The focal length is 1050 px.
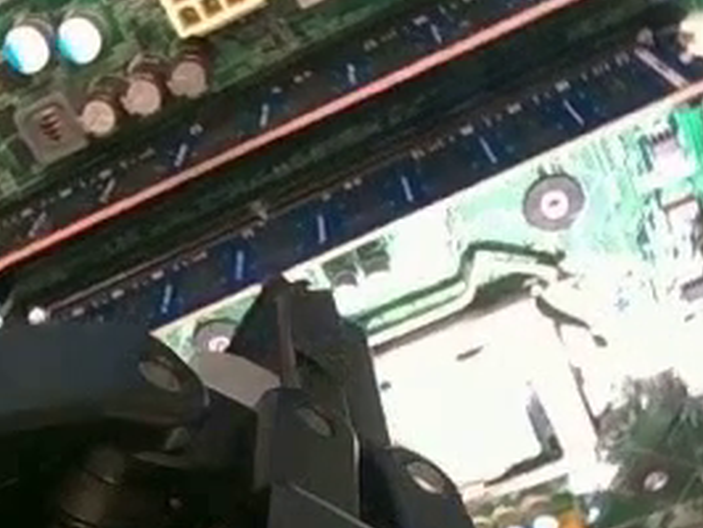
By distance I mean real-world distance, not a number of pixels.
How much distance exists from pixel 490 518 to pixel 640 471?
1.42 inches

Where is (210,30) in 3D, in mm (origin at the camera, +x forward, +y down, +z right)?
(185, -40, -25)

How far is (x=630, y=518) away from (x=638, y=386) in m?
0.037

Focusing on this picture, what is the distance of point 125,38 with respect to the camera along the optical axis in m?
0.194

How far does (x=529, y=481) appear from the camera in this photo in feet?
0.780

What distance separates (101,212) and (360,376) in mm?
60

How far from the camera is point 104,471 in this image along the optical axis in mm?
102

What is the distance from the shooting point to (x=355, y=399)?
136 millimetres

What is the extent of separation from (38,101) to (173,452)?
0.107m

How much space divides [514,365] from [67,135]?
10.3 centimetres

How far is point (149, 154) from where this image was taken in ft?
0.619

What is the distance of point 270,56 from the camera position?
0.638 ft

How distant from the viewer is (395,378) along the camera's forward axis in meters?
0.224

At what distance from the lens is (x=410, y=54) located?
0.173 meters

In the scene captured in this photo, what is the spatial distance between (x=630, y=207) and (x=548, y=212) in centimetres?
1.6

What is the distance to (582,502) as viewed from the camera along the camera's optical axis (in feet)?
0.801

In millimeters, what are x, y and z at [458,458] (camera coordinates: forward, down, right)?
(233, 44, 24)

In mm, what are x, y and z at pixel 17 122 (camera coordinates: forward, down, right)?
(193, -26, -62)
